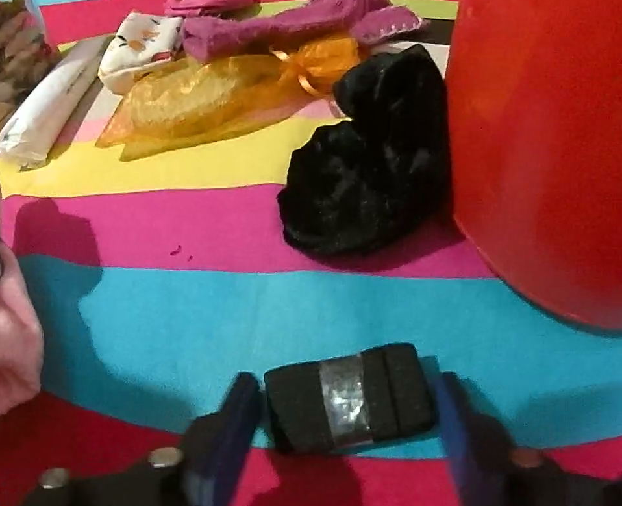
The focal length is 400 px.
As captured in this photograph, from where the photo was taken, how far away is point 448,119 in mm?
122

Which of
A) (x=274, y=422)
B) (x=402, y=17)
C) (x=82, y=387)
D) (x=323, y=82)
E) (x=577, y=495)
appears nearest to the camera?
(x=577, y=495)

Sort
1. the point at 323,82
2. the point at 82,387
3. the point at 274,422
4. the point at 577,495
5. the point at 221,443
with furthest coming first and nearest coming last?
the point at 323,82 > the point at 82,387 > the point at 274,422 > the point at 221,443 > the point at 577,495

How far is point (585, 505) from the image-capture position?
5.5 centimetres

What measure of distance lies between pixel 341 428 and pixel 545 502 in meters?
0.060

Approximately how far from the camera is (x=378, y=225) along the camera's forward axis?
0.134 metres

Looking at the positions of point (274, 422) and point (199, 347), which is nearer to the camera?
point (274, 422)

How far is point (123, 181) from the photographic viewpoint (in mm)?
195

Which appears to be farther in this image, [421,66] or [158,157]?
[158,157]

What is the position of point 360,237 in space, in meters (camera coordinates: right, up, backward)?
(0.017, 0.005, -0.136)

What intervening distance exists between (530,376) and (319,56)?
171 mm

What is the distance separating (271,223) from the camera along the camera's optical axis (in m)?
0.164

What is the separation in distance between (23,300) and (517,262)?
0.595ft

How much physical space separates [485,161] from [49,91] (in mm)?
275

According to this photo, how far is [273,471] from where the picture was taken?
4.51 inches

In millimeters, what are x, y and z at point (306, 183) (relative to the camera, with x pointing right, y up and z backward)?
(-2, 25, -146)

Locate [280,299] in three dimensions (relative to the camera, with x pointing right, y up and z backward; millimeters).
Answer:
(-11, -17, -146)

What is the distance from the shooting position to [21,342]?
4.57 inches

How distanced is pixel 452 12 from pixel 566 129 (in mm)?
239

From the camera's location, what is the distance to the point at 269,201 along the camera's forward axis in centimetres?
17.0

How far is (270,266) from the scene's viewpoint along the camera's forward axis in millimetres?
153

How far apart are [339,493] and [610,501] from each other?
8.0 cm

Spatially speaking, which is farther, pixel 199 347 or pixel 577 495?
pixel 199 347
